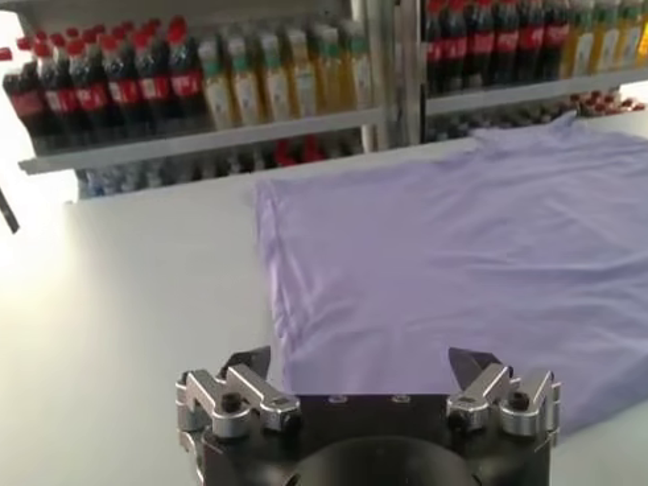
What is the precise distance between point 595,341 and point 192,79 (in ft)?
3.296

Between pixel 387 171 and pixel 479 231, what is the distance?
0.180 metres

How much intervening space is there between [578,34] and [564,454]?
1.260 m

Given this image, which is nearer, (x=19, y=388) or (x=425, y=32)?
(x=19, y=388)

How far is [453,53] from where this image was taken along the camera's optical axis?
111.7 cm

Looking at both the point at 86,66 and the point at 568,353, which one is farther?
the point at 86,66

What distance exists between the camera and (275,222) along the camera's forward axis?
1.586 feet

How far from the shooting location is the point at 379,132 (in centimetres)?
118.7

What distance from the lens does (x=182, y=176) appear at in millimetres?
1262

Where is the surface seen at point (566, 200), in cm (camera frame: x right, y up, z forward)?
(26.4, 4.7, 46.6)

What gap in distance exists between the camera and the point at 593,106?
1.345 m

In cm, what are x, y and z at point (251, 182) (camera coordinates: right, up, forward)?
(-9.7, 8.1, 59.2)

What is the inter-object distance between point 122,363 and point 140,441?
7.6 centimetres

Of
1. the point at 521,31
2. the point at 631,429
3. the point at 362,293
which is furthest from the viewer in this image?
the point at 521,31

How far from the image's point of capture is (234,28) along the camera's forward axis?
1197 millimetres

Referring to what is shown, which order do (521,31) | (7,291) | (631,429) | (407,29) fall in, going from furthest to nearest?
(521,31) > (407,29) > (7,291) > (631,429)

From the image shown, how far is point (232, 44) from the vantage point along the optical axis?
41.03 inches

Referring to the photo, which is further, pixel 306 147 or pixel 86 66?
pixel 306 147

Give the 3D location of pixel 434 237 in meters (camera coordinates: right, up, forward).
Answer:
(0.110, 0.006, 0.428)

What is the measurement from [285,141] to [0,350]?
39.66 inches

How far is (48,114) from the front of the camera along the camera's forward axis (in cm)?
102.2

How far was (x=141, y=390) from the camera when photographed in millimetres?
298

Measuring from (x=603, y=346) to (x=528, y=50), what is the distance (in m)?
1.094
